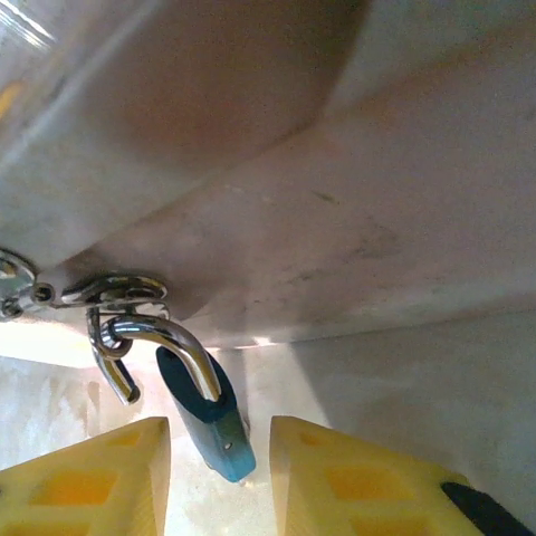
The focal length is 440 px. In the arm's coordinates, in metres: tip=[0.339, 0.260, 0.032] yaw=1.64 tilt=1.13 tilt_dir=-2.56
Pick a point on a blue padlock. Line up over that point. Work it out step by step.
Blue padlock: pixel (206, 422)
Where the gripper would land: (222, 438)
Gap right in the picture ≈ -0.002 m
Gap up in the picture ≈ 0.003 m
Picture right, in the arm's axes = (cos(yaw), sin(yaw)) = (cos(1.64), sin(1.64)) = (-0.069, 0.998)
Picture up, in the arm's axes = (-sin(yaw), cos(yaw)) = (-0.998, -0.069)
Move = gap right * picture right + gap up * picture up = -0.002 * (-0.069, 0.998) + 0.003 * (-0.998, -0.069) = (-0.003, -0.002) m
Goal = tip + move = (0.339, 0.260) + (-0.003, -0.002) = (0.336, 0.258) m
Length of the move = sqrt((-0.003)^2 + (-0.002)^2) = 0.004 m
Already lined up (within 0.02 m)? 0.004 < 0.02, so yes
